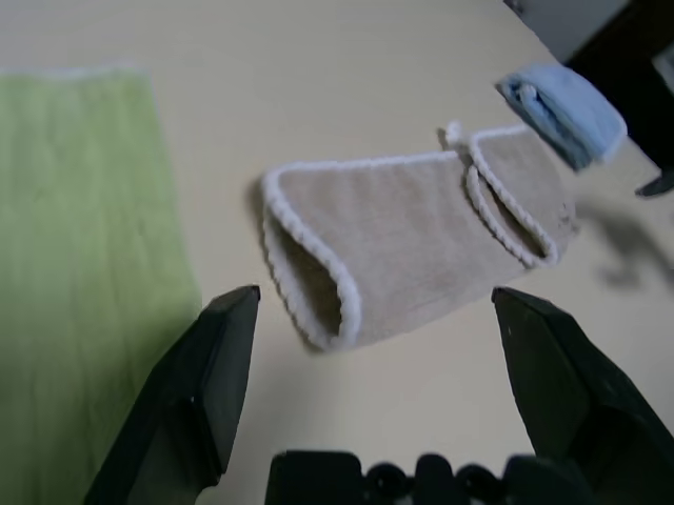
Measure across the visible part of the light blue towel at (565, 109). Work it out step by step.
Actual size ≈ 14.2 cm
Endpoints: (524, 69), (612, 155)
Size in the image = √((612 - 524)² + (155 - 69)²) = 123 px
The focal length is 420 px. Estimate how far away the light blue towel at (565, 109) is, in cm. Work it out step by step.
Depth = focal length × actual size / size in the image = 420 × 14.2 / 123 = 48.5 cm
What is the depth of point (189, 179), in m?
0.213
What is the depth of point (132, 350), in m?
0.157
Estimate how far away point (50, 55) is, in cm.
21.0
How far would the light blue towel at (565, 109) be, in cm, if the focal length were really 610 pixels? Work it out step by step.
Depth = focal length × actual size / size in the image = 610 × 14.2 / 123 = 70.4 cm
